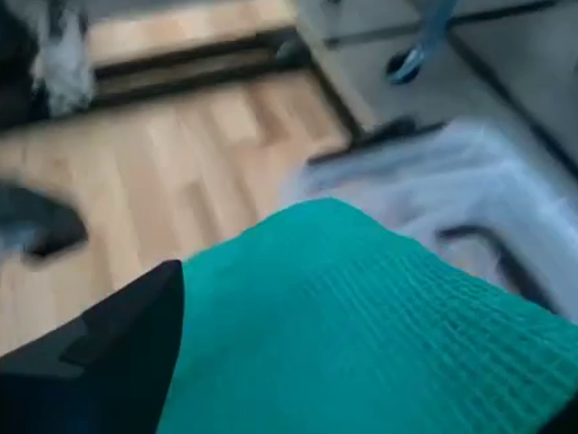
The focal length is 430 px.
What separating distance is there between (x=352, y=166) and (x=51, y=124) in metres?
0.393

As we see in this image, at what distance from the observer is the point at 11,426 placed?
0.040 m

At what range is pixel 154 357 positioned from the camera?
0.081 metres

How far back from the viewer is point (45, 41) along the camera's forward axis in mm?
525

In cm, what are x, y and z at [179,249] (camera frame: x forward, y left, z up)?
(42.4, 11.2, -3.3)

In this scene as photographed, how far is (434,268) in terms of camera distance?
0.099m

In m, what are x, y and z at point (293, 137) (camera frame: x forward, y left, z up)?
(0.518, -0.004, 0.097)

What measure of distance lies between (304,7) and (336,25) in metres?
0.184

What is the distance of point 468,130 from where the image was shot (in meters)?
0.328

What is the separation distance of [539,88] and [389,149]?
1.773m

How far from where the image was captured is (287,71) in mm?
579

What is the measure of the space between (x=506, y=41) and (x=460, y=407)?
2175mm

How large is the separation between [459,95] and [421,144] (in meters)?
1.535

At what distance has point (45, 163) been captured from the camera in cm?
46.1

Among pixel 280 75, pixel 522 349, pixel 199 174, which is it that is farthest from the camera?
pixel 280 75

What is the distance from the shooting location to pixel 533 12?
202.2 cm

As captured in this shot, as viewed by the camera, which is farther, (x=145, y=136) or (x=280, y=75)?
(x=280, y=75)

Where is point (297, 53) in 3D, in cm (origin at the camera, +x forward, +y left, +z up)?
(57.4, -1.0, 22.2)

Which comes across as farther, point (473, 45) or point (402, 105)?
point (473, 45)

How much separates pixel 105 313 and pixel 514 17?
237.4cm

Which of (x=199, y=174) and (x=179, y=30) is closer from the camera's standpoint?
(x=199, y=174)

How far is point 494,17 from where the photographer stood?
197.7 cm

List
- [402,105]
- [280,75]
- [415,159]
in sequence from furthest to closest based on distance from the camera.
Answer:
1. [402,105]
2. [280,75]
3. [415,159]
